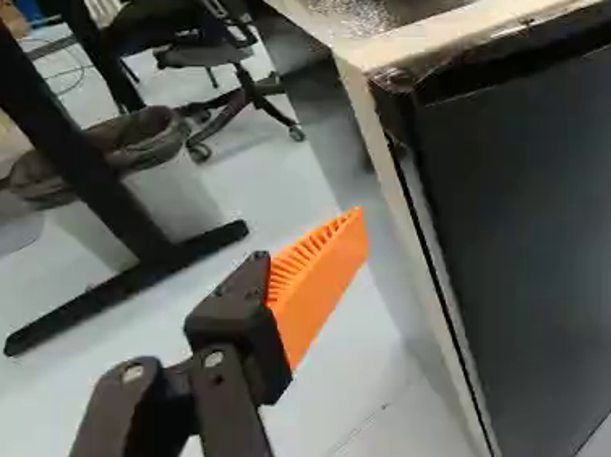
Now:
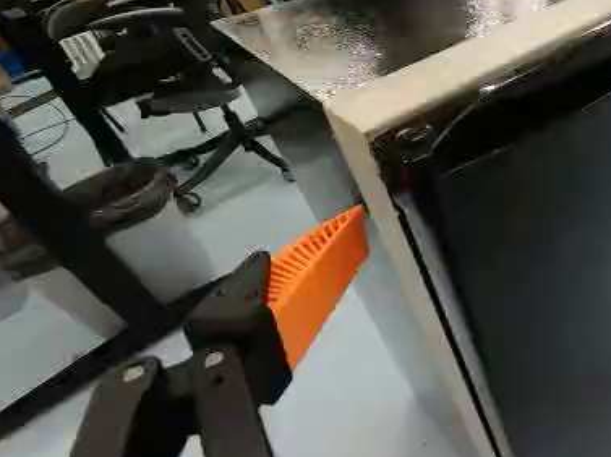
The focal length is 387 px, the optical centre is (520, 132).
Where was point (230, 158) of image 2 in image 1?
[241, 114]
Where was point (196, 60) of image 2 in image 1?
[212, 16]
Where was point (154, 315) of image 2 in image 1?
[165, 254]
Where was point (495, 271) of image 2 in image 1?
[467, 197]
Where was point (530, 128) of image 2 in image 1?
[503, 80]
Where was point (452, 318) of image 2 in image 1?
[431, 236]
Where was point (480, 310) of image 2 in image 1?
[453, 228]
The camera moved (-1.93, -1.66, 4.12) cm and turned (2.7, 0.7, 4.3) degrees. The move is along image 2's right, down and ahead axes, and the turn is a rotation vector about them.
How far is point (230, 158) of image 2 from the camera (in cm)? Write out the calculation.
Same point in image 1: (241, 114)
Lens distortion: small
Corrected for the turn = (241, 114) rotated by (-2.7, -0.7, -4.3) degrees = (234, 153)
Shift in y = 153 − 158 = -5 px, too small to triangulate
Depth ≈ 170.5 cm
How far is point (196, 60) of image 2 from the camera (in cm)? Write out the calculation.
Same point in image 1: (212, 16)
Lens distortion: small
Corrected for the turn = (212, 16) rotated by (-2.7, -0.7, -4.3) degrees = (201, 58)
Shift in x = 201 − 196 = 5 px, too small to triangulate
Depth ≈ 124.7 cm
